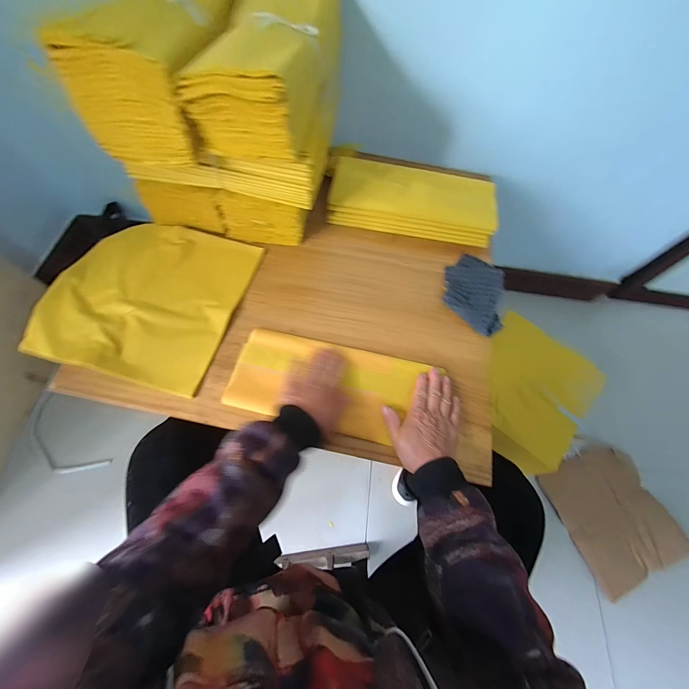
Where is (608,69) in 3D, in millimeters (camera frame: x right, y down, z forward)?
(632, -657, 706)

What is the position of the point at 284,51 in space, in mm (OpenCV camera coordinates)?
(-74, -364, 366)

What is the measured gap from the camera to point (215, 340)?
480mm

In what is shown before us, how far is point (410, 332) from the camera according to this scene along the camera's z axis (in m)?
0.52

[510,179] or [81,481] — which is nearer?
[81,481]

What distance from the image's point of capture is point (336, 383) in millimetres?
438

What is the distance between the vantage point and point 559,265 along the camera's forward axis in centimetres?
100.3

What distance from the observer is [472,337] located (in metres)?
0.49

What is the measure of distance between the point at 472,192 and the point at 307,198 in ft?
1.00

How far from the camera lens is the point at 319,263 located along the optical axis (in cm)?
56.9

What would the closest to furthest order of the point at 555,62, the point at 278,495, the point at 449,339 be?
the point at 278,495
the point at 449,339
the point at 555,62

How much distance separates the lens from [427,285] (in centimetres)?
55.0

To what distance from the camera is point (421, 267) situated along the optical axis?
0.57 m

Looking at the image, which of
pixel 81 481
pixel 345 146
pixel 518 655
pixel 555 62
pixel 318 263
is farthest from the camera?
pixel 81 481

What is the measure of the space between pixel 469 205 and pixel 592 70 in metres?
0.58

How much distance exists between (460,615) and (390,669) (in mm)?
112

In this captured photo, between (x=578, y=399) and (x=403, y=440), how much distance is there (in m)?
0.56

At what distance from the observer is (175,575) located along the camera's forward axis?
268 mm

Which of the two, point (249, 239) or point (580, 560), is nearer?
point (249, 239)

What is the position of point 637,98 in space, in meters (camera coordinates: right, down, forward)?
(0.693, -0.582, 0.697)

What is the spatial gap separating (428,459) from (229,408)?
0.29 m

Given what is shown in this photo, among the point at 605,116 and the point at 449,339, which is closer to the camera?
the point at 449,339

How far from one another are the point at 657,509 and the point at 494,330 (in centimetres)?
80.3
